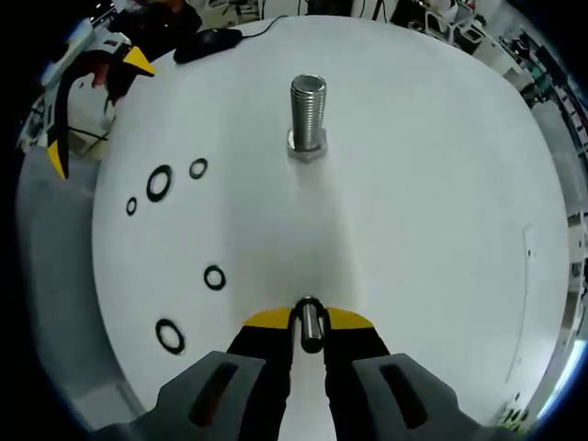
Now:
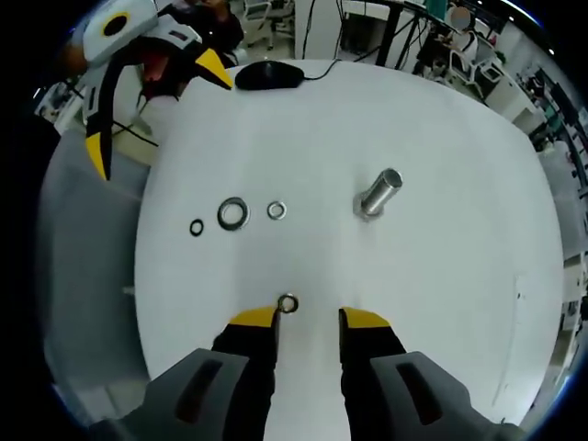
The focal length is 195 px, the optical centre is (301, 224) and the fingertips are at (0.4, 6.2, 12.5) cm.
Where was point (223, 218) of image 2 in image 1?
[152, 188]
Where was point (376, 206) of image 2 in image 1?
[310, 136]
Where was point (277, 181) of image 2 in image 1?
[213, 141]
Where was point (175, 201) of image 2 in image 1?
[118, 185]
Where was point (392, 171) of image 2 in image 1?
[311, 77]
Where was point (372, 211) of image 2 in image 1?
[310, 146]
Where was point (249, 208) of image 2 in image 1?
[174, 172]
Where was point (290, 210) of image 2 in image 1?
[217, 167]
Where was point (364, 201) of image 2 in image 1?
[296, 136]
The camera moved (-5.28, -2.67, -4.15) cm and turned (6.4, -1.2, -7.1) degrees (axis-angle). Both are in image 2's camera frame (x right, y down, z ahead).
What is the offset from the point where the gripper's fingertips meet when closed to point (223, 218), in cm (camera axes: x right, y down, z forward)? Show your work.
Match in image 1: (152, 188)
Lens distortion: too large to triangulate
Estimated depth ≈ 19.1 cm
Right of the camera ≈ -8.0 cm
Down from the camera ≈ -0.6 cm
From the fingertips = (right, down, depth) - fingertips = (-8.0, -0.6, 19.1) - (0.4, 6.2, 12.5) = (-8.4, -6.8, 6.6) cm
Between the fingers? no
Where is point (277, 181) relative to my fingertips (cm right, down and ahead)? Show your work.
Match in image 1: (213, 141)
Lens distortion: too large to triangulate
Estimated depth ≈ 20.2 cm
Right of the camera = (x - centre x) × depth / focal length = (277 - 301) × 20.2 / 195 = -2.5 cm
Down from the camera = (y - centre y) × depth / focal length = (181 - 224) × 20.2 / 195 = -4.5 cm
From the fingertips = (right, down, depth) - fingertips = (-2.5, -4.5, 20.2) - (0.4, 6.2, 12.5) = (-2.9, -10.7, 7.7) cm
Between the fingers? no
